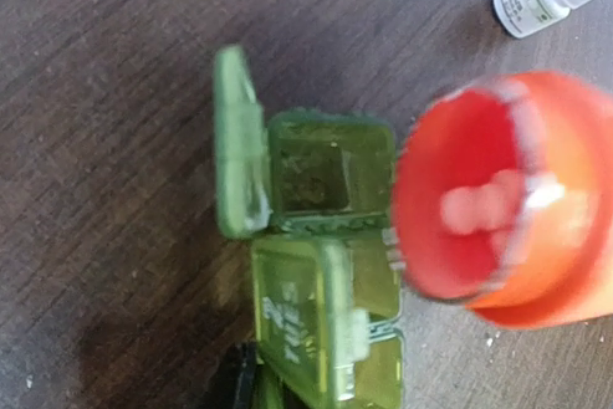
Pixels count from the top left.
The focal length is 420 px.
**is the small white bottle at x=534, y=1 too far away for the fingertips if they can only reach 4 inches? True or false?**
True

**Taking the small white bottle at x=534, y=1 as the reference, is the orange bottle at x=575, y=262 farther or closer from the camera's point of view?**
Closer

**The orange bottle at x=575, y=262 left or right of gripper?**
Right

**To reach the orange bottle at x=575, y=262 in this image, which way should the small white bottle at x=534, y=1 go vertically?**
Down

